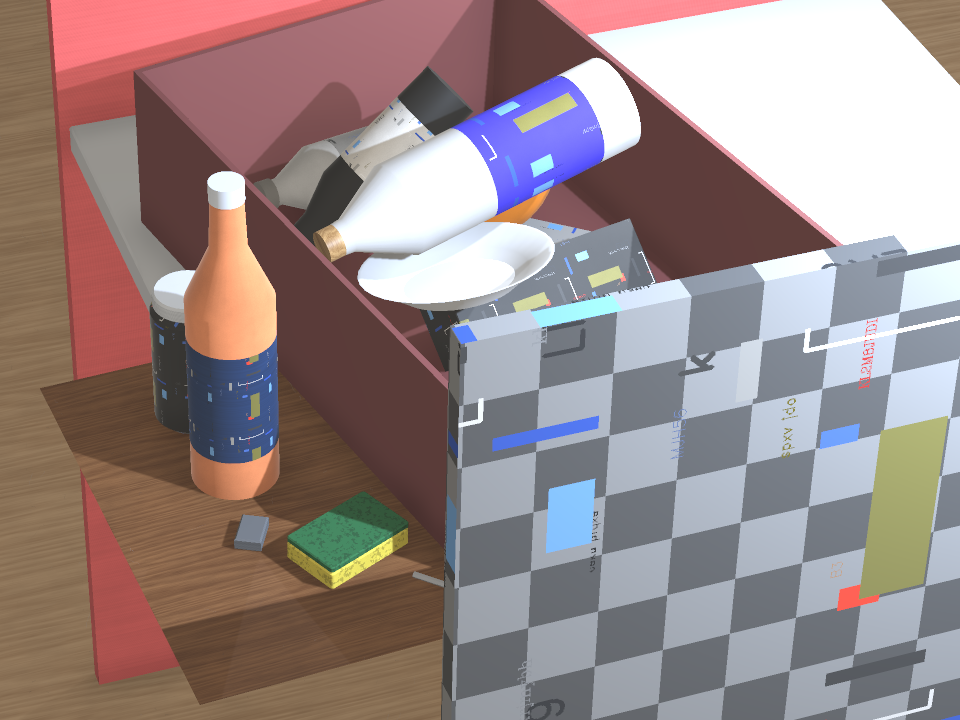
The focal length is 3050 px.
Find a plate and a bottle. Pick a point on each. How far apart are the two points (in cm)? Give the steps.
Plate: pixel (460, 268), depth ≈ 270.6 cm
Bottle: pixel (487, 164), depth ≈ 268.4 cm
Gap across the image ≈ 9.4 cm
Depth gap = 270.6 - 268.4 = 2.2 cm
Total distance = √(gap across the image² + depth gap²) = √(9.4² + 2.2²) = 9.7 cm
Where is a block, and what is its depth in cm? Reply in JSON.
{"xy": [251, 532], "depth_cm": 255.1}
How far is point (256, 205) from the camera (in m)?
2.67
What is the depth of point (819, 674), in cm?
220.0
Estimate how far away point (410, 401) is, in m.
2.52
